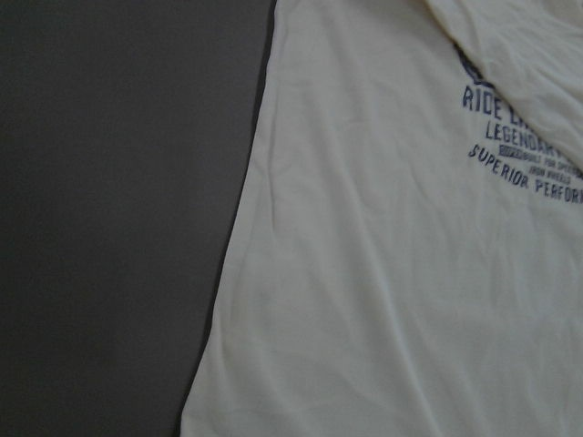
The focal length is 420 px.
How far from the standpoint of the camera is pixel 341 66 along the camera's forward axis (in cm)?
25.8

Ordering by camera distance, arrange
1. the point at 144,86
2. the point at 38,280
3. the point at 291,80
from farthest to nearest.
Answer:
1. the point at 291,80
2. the point at 144,86
3. the point at 38,280

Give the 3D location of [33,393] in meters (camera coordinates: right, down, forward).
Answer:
(-0.117, 0.078, 0.191)

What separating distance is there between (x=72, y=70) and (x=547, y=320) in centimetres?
32.2

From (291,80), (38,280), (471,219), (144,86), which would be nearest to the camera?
(38,280)

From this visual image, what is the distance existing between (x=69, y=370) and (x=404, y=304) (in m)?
0.180

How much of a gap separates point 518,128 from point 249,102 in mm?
192

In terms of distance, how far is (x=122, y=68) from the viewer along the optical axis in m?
0.220

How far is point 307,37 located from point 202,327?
177mm

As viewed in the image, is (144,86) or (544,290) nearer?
(144,86)

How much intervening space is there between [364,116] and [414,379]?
6.24 inches

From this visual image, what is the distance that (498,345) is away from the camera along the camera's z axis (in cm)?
26.6

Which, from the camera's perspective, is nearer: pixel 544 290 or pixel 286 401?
pixel 286 401

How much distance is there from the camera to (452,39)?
0.285m

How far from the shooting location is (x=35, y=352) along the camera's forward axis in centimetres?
19.3

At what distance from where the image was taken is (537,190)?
293 mm

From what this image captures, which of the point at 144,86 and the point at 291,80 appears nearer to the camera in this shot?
the point at 144,86

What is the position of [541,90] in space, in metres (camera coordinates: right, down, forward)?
(0.179, -0.094, 0.303)

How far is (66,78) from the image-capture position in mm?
211

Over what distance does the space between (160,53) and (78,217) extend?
97 millimetres

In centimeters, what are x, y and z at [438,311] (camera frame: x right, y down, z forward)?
(8.9, 5.5, 25.9)

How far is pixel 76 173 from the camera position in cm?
20.7

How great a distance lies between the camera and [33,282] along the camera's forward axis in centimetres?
19.6
